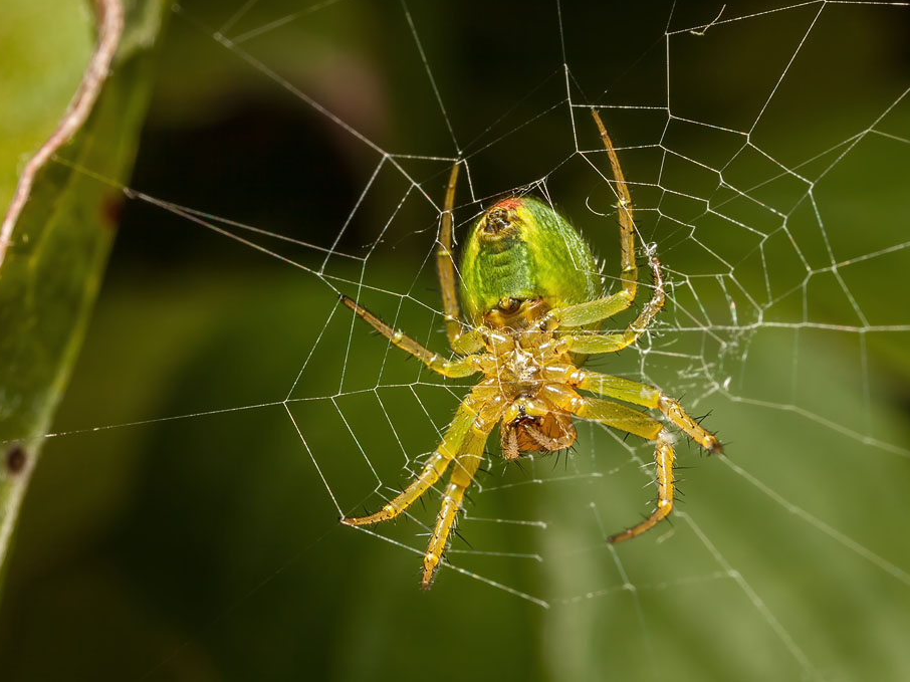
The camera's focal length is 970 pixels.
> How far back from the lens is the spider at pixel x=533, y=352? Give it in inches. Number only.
1.0
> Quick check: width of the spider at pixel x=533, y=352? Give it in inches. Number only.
0.4
